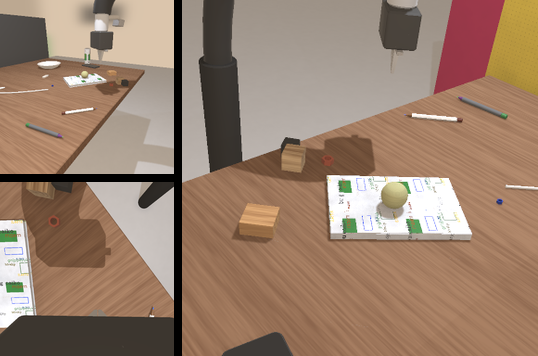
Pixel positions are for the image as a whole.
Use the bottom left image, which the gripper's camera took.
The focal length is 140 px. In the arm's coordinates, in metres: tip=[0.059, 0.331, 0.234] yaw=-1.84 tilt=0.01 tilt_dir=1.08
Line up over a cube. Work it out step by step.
Cube: at (41, 189)
Spot straight below the gripper: (99, 278)
Offset right in the image: about -0.095 m
Offset up in the image: about 0.154 m
Image right, in the arm's axes = (cos(yaw), sin(yaw)) = (cos(-1.84), sin(-1.84)) = (-0.266, -0.964)
Image up, in the arm's axes = (-sin(yaw), cos(yaw)) = (0.964, -0.266)
Move = offset right * image right + offset up * image up = -0.095 * (-0.266, -0.964) + 0.154 * (0.964, -0.266) = (0.174, 0.051) m
Target = tip + move = (0.059, 0.331) + (0.174, 0.051) = (0.233, 0.382) m
Length of the move = sqrt(0.174^2 + 0.051^2) = 0.181 m
Lined up already (within 0.02 m)? 0.181 >= 0.02, so no
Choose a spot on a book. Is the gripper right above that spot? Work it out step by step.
Book: at (7, 273)
Spot straight below the gripper: (99, 278)
Offset right in the image: about -0.180 m
Offset up in the image: about 0.009 m
Image right, in the arm's axes = (cos(yaw), sin(yaw)) = (cos(-1.84), sin(-1.84)) = (-0.266, -0.964)
Image up, in the arm's axes = (-sin(yaw), cos(yaw)) = (0.964, -0.266)
Move = offset right * image right + offset up * image up = -0.180 * (-0.266, -0.964) + 0.009 * (0.964, -0.266) = (0.057, 0.171) m
Target = tip + move = (0.059, 0.331) + (0.057, 0.171) = (0.116, 0.502) m
Length of the move = sqrt(0.057^2 + 0.171^2) = 0.180 m
Lined up (within 0.02 m)? 0.180 >= 0.02, so no
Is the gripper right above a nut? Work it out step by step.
Nut: at (51, 219)
Spot straight below the gripper: (99, 278)
Offset right in the image: about -0.091 m
Offset up in the image: about 0.112 m
Image right, in the arm's axes = (cos(yaw), sin(yaw)) = (cos(-1.84), sin(-1.84)) = (-0.266, -0.964)
Image up, in the arm's axes = (-sin(yaw), cos(yaw)) = (0.964, -0.266)
Move = offset right * image right + offset up * image up = -0.091 * (-0.266, -0.964) + 0.112 * (0.964, -0.266) = (0.132, 0.058) m
Target = tip + move = (0.059, 0.331) + (0.132, 0.058) = (0.191, 0.389) m
Length of the move = sqrt(0.132^2 + 0.058^2) = 0.144 m
Lined up (within 0.02 m)? 0.144 >= 0.02, so no
